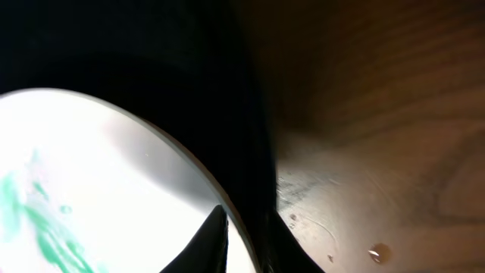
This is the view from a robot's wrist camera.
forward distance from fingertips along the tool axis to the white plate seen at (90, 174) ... 4.5cm
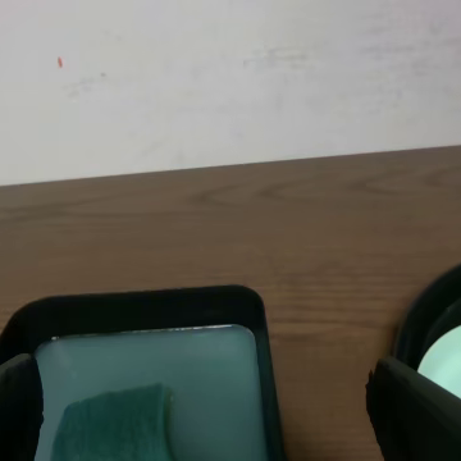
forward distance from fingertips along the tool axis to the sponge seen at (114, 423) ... 9.9cm
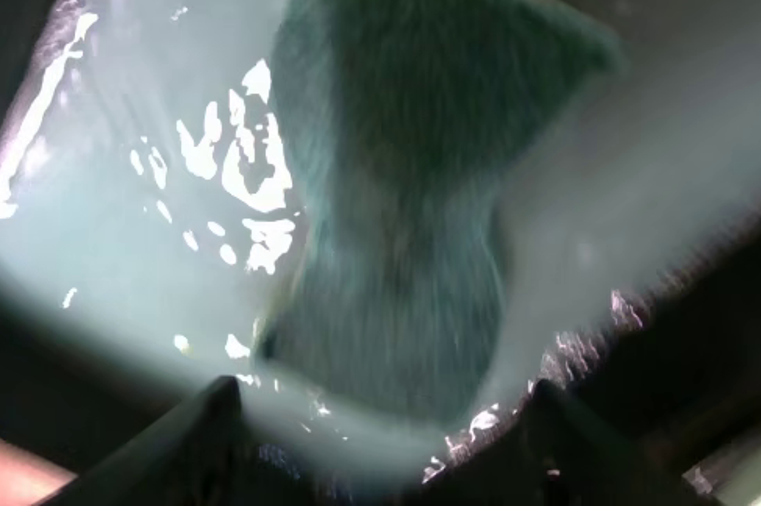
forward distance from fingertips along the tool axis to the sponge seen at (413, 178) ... 4.3cm
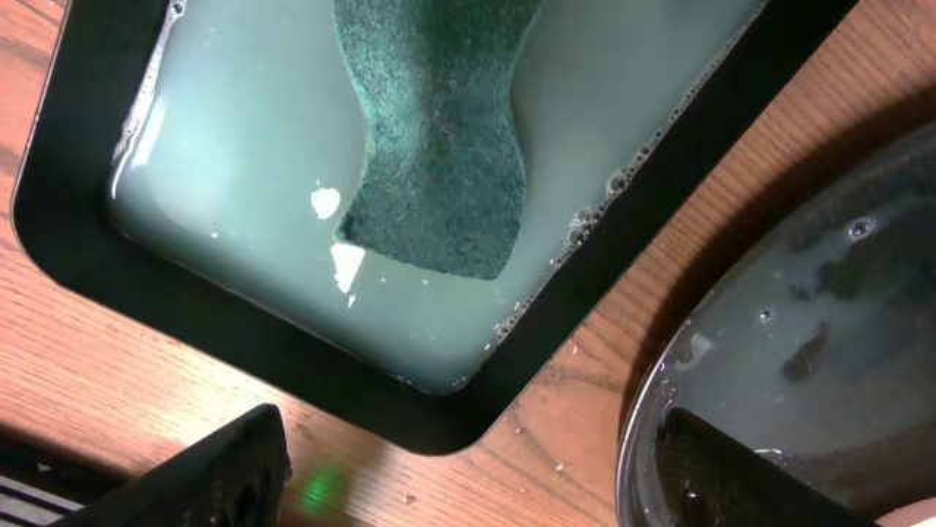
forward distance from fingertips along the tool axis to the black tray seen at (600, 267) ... 9.8cm
